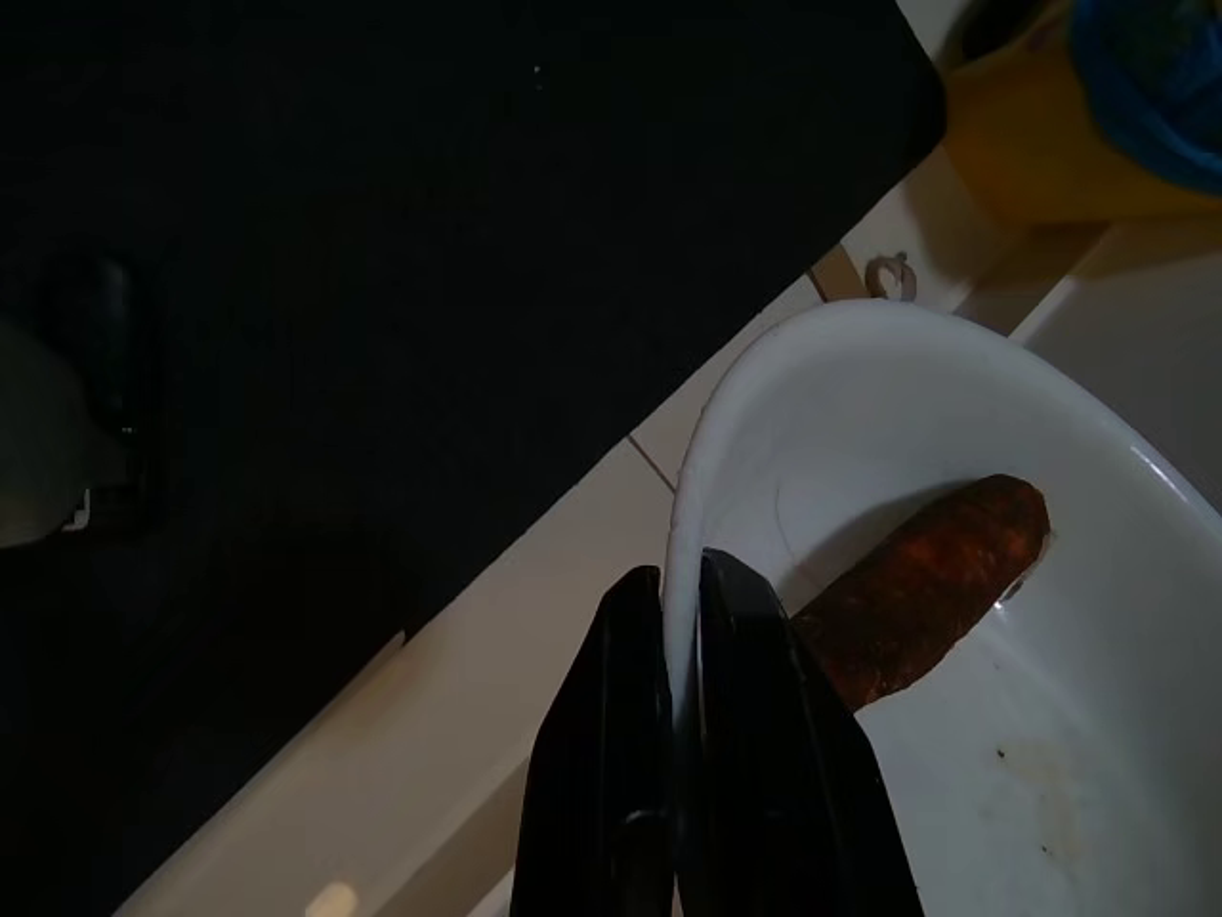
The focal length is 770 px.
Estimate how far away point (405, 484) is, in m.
0.634
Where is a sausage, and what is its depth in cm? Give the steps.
Location: (917, 587)
Opposite edges: (890, 535), (969, 629)
Size in pixels = sqrt((969 - 890)^2 + (629 - 535)^2) = 123 px
Physical size ≈ 2.1 cm
Distance = focal length * physical size / size in pixels = 770 * 2.1 / 123 = 13.1 cm
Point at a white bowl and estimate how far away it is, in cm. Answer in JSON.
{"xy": [993, 763], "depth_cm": 15.2}
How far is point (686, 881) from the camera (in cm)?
7.3
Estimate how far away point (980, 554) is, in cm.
14.3
